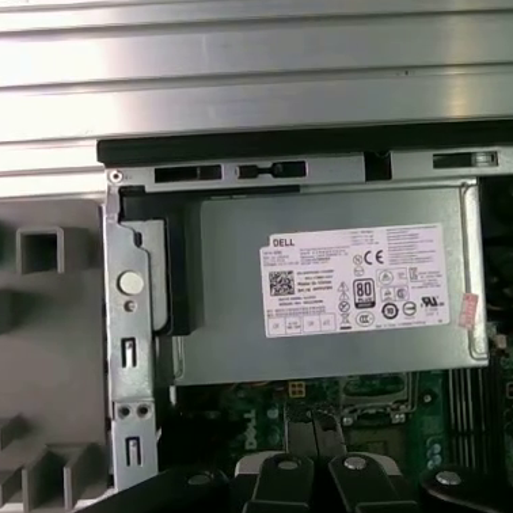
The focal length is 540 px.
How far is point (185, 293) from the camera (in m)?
0.21
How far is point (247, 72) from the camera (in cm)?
38.3
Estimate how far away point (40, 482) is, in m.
0.34
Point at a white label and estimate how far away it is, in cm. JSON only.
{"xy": [349, 280], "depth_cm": 22.2}
